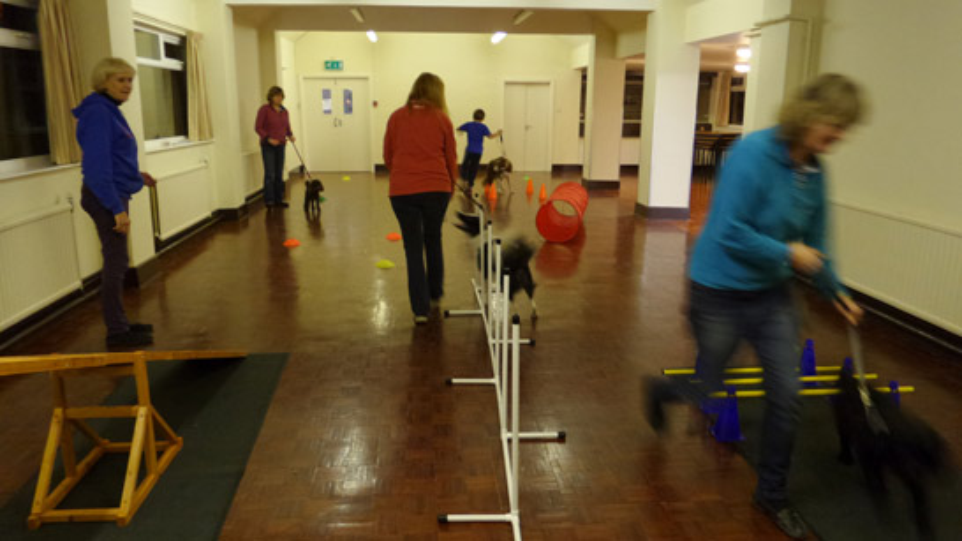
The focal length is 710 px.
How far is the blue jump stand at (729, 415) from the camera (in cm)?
315.1
